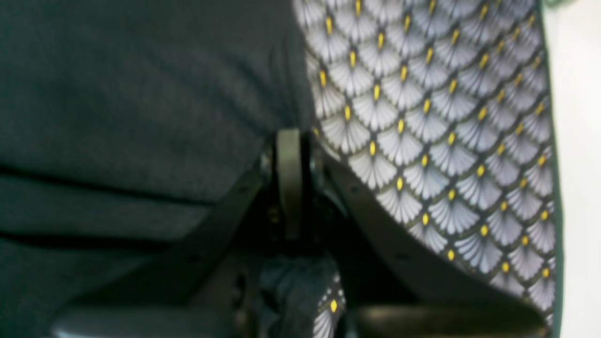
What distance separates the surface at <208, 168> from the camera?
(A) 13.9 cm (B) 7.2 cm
(A)
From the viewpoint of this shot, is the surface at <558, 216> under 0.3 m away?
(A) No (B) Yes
(B)
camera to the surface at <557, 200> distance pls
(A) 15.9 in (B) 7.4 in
(B)
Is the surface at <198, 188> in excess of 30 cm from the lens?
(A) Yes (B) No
(B)
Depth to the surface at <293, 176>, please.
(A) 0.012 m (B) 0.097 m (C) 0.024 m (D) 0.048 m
(B)
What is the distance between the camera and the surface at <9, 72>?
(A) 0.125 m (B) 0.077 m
(A)
